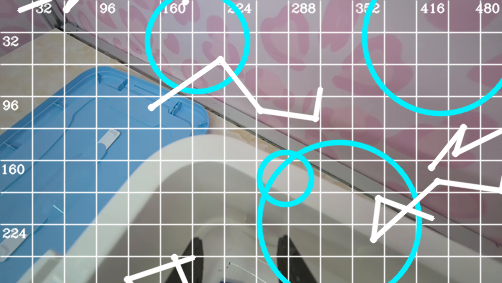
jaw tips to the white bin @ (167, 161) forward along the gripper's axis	11 millimeters.
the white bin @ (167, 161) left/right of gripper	Left.
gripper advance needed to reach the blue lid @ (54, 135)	198 millimeters.
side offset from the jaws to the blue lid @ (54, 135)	254 millimeters left.
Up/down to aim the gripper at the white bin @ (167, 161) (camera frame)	Up.
